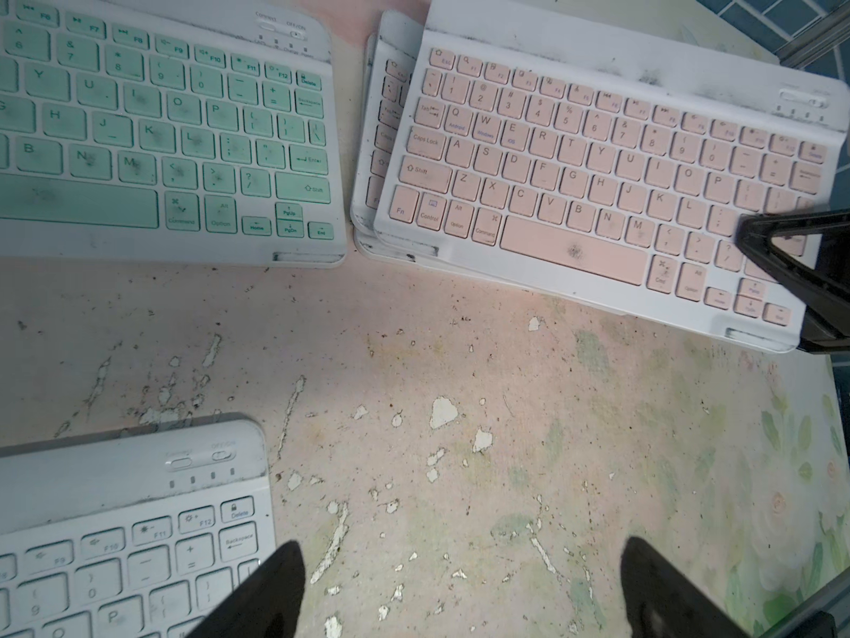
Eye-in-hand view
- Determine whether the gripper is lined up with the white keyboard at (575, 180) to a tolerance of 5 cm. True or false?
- False.
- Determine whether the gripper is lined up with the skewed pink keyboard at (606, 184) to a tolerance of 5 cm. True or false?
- False.
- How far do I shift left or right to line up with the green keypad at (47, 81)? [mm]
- Left: 193 mm.
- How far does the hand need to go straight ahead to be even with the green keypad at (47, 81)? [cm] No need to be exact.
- Approx. 13 cm.
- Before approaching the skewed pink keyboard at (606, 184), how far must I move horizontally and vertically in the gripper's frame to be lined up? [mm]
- Right: 82 mm, up: 65 mm.
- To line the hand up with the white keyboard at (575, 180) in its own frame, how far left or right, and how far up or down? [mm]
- Right: 64 mm, up: 67 mm.
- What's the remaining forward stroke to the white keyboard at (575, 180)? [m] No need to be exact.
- Approx. 0.16 m.
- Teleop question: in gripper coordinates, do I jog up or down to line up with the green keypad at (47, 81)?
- Up.
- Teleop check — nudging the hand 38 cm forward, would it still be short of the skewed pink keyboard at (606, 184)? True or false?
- False.
